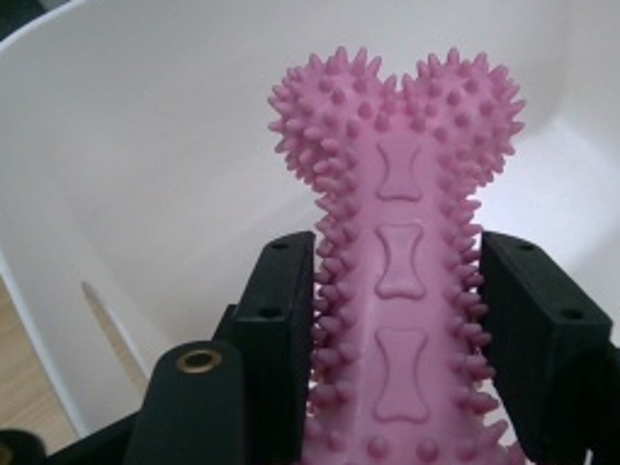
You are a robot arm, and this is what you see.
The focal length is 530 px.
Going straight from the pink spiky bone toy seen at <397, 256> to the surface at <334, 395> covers 24 mm.
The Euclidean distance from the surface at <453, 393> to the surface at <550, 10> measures 240 mm.
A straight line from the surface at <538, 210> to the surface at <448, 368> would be 221 mm long.
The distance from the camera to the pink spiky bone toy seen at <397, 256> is 85 mm.
